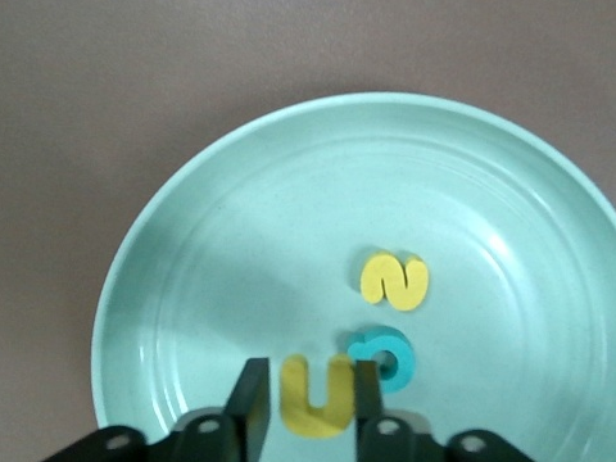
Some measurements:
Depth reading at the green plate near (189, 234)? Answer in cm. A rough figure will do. Approximately 18 cm
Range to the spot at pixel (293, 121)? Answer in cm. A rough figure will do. Approximately 16 cm
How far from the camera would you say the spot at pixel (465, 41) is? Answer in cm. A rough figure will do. Approximately 18 cm
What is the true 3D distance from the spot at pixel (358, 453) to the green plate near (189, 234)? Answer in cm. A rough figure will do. Approximately 10 cm
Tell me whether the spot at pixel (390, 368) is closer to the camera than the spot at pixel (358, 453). No
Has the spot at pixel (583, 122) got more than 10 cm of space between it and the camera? Yes
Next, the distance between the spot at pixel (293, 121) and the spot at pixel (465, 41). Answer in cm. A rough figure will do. Approximately 7 cm
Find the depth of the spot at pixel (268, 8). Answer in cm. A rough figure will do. Approximately 18 cm
